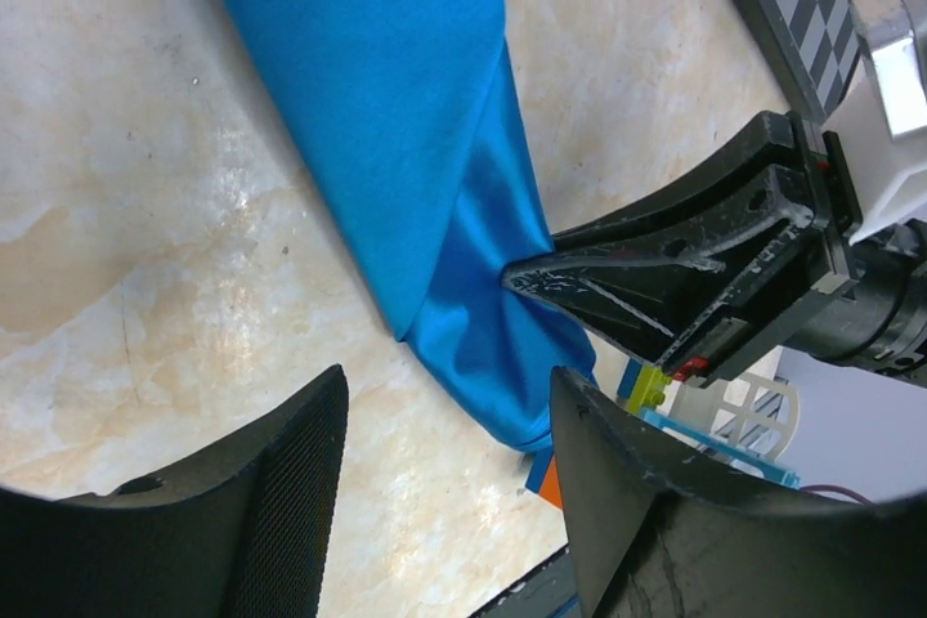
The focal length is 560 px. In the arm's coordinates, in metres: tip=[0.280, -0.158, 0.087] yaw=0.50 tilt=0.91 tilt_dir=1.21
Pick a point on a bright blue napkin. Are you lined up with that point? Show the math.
Bright blue napkin: at (385, 71)
Where the gripper would land if it went straight down: (306, 314)
Error right in the picture ≈ 0.018 m
Error up in the picture ≈ 0.080 m
Picture right, in the arm's axes = (cos(yaw), sin(yaw)) = (cos(0.50), sin(0.50)) = (0.878, 0.479)
Picture up, in the arm's axes = (-sin(yaw), cos(yaw)) = (-0.479, 0.878)
Move = error right × picture right + error up × picture up = 0.018 × (0.878, 0.479) + 0.080 × (-0.479, 0.878) = (-0.023, 0.079) m
Goal = tip + move = (0.280, -0.158) + (-0.023, 0.079) = (0.257, -0.079) m
Distance to move = √((-0.023)² + 0.079²) = 0.082 m
Lined up (within 0.02 m)? 0.082 ≥ 0.02, so no
